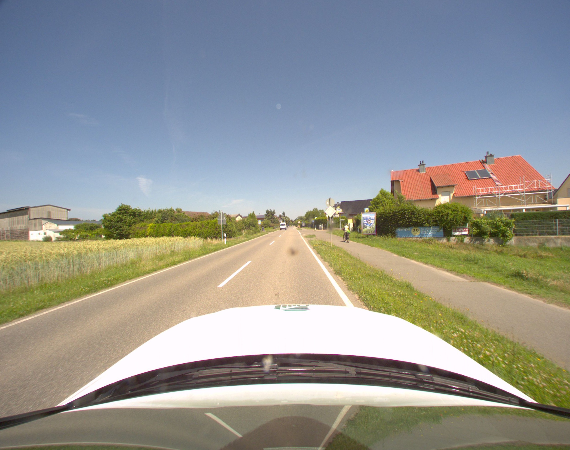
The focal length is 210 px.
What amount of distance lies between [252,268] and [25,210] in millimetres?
107477

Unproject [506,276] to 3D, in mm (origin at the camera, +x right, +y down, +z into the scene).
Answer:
(7278, 1725, 7125)

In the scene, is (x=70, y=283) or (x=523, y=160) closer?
(x=70, y=283)

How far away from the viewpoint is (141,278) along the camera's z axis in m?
6.95

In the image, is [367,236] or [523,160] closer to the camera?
[367,236]

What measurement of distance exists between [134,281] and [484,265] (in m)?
12.7

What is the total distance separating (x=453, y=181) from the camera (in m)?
27.1

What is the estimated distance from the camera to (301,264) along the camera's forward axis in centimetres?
832

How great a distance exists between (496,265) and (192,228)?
32.6m

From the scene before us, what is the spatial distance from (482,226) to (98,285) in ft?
80.7

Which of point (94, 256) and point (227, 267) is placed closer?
point (227, 267)

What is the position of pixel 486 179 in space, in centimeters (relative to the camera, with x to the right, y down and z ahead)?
(2474, -543, 2665)

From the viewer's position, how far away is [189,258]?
10.8 meters

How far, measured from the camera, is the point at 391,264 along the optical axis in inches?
379

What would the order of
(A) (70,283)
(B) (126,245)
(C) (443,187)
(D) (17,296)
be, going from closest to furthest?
(D) (17,296)
(A) (70,283)
(B) (126,245)
(C) (443,187)

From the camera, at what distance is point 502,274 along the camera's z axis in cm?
744

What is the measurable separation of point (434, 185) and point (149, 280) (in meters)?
33.6

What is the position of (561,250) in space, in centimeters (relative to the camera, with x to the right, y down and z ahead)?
(1983, 193, 1553)

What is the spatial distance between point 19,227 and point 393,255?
4557 inches

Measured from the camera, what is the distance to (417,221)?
19844 mm

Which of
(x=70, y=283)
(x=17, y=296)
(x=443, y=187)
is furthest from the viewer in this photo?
(x=443, y=187)

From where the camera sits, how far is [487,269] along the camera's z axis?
7984 mm

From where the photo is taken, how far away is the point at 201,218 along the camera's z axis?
1369 inches
